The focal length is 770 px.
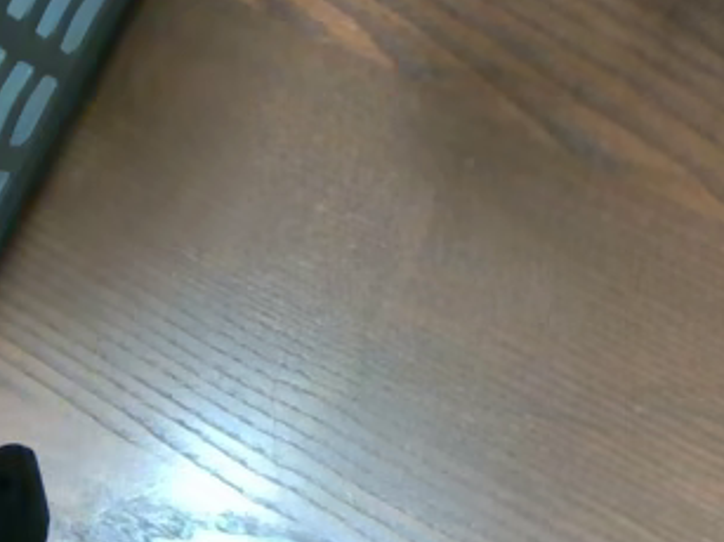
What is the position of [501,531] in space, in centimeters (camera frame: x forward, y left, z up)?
(30.8, -5.6, -10.3)

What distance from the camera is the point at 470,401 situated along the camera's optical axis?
1.010 feet

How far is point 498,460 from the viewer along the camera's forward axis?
12.10 inches

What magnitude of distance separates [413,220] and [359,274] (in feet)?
0.10

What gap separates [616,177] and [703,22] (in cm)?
7.5

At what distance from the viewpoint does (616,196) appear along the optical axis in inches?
11.98

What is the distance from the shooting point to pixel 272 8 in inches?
12.20

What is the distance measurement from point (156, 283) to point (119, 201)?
37 millimetres

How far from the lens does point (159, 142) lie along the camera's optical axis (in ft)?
1.02

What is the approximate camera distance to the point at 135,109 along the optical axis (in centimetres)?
31.3

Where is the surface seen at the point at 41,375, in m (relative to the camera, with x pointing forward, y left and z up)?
(0.316, 0.128, -0.041)

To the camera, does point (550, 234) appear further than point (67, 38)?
Yes

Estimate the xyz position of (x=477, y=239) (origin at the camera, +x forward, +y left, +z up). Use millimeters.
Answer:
(307, -47, 13)

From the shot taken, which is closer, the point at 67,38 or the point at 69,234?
the point at 67,38

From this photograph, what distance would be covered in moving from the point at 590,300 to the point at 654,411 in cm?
5.1

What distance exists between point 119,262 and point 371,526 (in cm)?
14.6

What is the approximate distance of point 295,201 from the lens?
1.018ft

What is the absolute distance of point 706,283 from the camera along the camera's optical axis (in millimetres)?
303

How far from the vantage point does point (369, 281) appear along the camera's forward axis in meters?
0.31

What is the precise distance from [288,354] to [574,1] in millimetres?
185
